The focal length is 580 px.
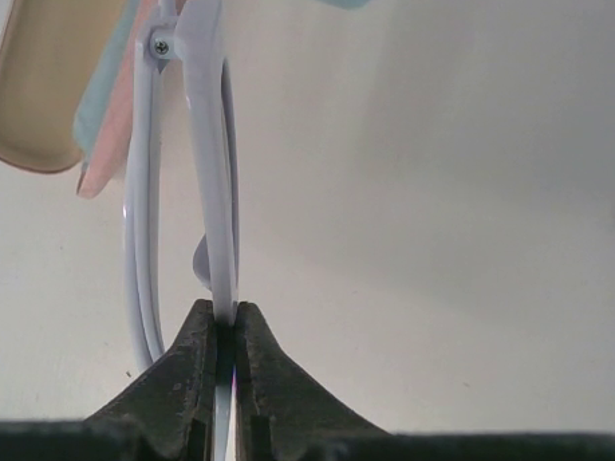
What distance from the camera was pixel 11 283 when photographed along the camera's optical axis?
0.341 m

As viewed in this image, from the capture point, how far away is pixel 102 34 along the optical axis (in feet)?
1.031

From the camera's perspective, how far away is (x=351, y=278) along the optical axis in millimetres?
287

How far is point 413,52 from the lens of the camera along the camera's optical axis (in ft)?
0.925

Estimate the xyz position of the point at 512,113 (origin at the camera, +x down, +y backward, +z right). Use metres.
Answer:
(-0.052, -0.270, 0.090)

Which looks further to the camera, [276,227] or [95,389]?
[95,389]

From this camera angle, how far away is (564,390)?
0.262 meters

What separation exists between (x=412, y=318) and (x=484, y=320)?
0.104 feet

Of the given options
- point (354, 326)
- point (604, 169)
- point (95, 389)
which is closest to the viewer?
point (604, 169)

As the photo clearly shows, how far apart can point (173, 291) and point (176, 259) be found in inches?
0.70

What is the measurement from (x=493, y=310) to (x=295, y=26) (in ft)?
0.552

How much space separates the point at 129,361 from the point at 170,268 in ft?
0.197

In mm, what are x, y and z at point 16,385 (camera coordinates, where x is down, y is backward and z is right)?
(97, -339, -183)

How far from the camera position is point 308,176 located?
11.56 inches

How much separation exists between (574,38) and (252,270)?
18.0 cm

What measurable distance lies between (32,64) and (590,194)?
0.281 metres

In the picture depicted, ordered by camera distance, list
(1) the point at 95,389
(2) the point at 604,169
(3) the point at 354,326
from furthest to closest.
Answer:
(1) the point at 95,389, (3) the point at 354,326, (2) the point at 604,169

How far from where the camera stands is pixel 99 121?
317 millimetres

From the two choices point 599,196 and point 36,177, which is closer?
point 599,196

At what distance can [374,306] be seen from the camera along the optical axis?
0.284 m

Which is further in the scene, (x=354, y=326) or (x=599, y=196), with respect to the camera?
(x=354, y=326)

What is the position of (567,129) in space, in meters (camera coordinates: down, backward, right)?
(-0.043, -0.264, 0.110)

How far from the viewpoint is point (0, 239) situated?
1.129ft
